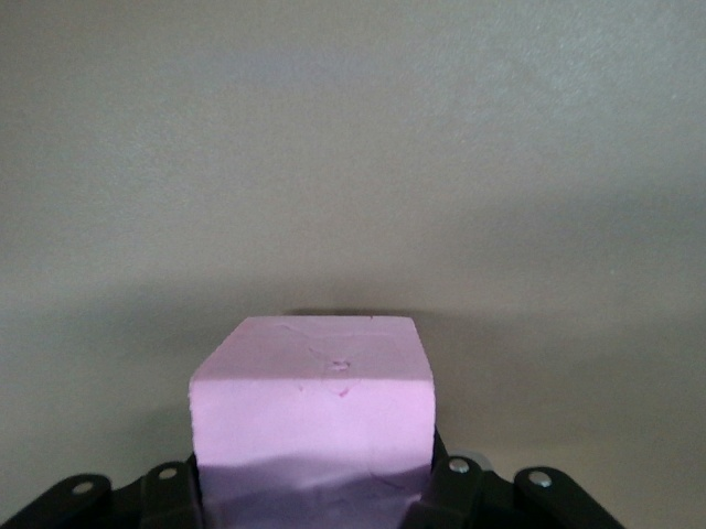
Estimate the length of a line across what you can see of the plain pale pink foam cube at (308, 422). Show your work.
Actual span: about 6.2 cm
Endpoints: (192, 422), (434, 422)
Apparent span = 434 - 192 = 242 px
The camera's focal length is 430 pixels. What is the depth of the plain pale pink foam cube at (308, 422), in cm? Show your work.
Depth = focal length * actual span / apparent span = 430 * 6.2 / 242 = 11.0 cm
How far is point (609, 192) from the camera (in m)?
0.167
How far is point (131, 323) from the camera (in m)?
0.192
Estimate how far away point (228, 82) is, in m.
0.171
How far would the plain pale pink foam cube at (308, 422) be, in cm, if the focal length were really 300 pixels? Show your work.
Depth = focal length * actual span / apparent span = 300 * 6.2 / 242 = 7.7 cm
